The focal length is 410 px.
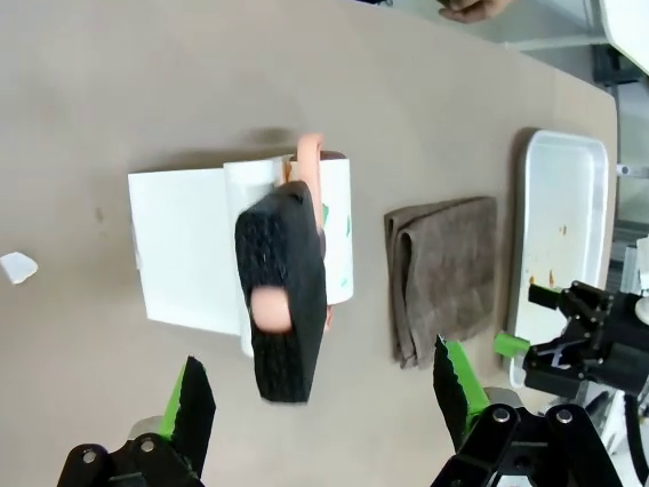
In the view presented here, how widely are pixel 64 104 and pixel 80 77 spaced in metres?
0.021

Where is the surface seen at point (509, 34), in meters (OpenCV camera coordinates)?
(0.887, -1.007, 1.681)

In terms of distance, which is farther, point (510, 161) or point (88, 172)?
point (510, 161)

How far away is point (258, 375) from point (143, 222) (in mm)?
150

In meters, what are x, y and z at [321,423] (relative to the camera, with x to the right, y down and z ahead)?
(-0.002, 0.178, 0.383)

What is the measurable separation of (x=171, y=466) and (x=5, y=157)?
9.29 inches

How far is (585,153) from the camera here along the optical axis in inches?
23.84

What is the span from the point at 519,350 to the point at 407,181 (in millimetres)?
189

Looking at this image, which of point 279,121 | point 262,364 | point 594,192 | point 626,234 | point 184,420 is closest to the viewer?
point 184,420

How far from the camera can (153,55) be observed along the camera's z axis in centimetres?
24.8

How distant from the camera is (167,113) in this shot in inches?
10.30

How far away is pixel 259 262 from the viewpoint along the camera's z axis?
0.149m

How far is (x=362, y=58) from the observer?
0.339 metres

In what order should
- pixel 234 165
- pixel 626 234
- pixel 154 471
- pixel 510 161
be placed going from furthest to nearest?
pixel 626 234, pixel 510 161, pixel 234 165, pixel 154 471

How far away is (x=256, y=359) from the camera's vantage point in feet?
0.520

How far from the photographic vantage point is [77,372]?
0.827 feet

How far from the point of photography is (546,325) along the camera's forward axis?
0.619 meters

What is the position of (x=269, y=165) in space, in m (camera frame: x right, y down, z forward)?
(-0.028, -0.040, 0.208)

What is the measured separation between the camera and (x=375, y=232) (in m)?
0.377

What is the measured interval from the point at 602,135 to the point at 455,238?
49.9 centimetres

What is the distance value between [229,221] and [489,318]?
1.309 ft

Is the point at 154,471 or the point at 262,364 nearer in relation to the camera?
the point at 154,471

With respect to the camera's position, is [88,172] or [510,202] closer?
[88,172]
